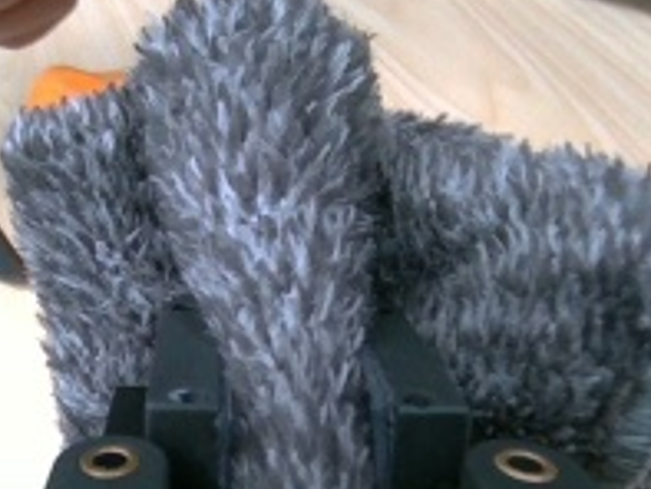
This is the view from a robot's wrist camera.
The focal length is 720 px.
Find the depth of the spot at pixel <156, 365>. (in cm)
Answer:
7.8 centimeters
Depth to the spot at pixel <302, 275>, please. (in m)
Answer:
0.081 meters
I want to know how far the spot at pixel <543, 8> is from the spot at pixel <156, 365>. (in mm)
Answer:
293 millimeters
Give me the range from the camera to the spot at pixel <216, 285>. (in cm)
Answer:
8.2 centimeters
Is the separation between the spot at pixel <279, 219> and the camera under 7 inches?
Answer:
yes
